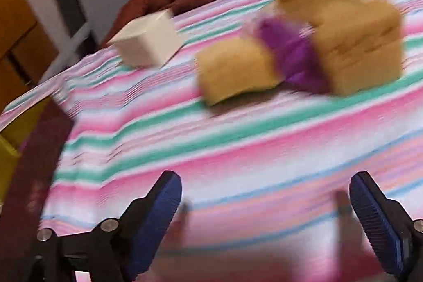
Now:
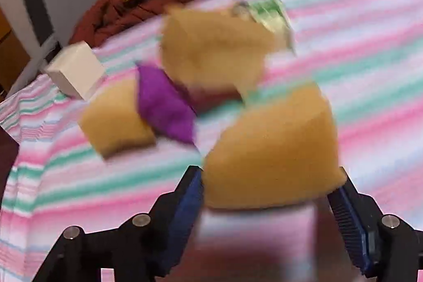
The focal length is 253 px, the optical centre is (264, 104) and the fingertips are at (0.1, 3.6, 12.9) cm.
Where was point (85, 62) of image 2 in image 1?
[164, 29]
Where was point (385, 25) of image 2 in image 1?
out of view
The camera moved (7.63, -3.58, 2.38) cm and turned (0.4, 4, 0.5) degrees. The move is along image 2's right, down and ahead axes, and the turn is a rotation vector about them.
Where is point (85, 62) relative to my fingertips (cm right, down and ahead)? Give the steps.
Same point in image 1: (164, 29)
Lens distortion: too large to triangulate
Estimated depth ≈ 24.8 cm
Right of the camera ≈ -21.8 cm
Down from the camera ≈ -5.1 cm
From the fingertips = (right, down, depth) - fingertips = (-21.8, -5.1, 24.8) - (0.1, 3.6, 12.9) = (-21.9, -8.7, 11.9) cm
Between the fingers? no
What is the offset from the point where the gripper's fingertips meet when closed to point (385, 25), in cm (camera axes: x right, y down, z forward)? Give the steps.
Same point in image 1: out of view, so can't triangulate
Estimated depth ≈ 23.1 cm
Right of the camera ≈ 12.5 cm
Down from the camera ≈ -8.2 cm
From the fingertips = (right, down, depth) - fingertips = (12.5, -8.2, 23.1) - (0.1, 3.6, 12.9) = (12.4, -11.8, 10.2) cm
Between the fingers? no
